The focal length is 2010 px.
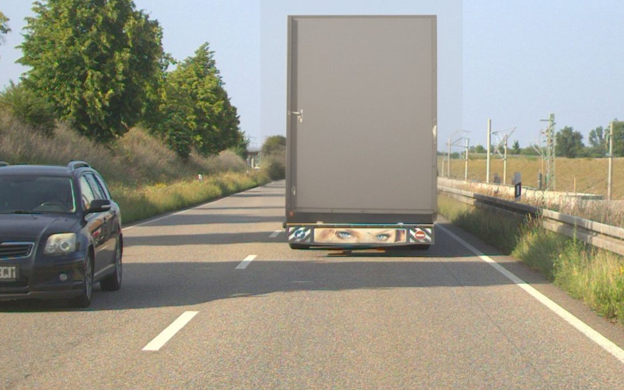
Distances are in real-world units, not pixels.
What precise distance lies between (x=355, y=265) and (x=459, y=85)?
3.40 metres

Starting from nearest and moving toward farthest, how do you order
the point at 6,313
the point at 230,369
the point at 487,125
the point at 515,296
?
the point at 230,369, the point at 6,313, the point at 515,296, the point at 487,125

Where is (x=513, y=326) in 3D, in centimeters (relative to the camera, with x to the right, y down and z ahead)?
(188, 122, 1867)

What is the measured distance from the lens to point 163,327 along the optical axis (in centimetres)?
1828

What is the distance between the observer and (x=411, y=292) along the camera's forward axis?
23229 millimetres

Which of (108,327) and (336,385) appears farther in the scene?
(108,327)

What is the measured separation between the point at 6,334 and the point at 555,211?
652 inches

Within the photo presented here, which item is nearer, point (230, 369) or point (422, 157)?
point (230, 369)

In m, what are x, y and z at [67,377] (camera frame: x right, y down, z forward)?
(-1.72, 1.28, 14.25)

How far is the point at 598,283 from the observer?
22904 mm

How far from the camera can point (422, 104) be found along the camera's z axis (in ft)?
99.8

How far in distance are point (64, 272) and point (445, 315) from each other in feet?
13.6

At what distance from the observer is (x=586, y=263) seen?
2391 centimetres

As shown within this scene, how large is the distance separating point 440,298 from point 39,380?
8.67 metres

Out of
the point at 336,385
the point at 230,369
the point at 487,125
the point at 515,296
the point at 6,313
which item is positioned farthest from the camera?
the point at 487,125

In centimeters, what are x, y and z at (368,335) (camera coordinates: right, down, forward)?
(49, 122, 1756)

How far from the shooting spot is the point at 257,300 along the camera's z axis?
21682mm

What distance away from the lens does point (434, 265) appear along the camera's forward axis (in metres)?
28.8

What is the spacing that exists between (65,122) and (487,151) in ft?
155

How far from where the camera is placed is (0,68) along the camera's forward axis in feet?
206

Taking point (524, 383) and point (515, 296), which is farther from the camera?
point (515, 296)

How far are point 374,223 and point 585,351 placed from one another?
2078cm

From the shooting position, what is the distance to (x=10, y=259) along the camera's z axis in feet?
69.2
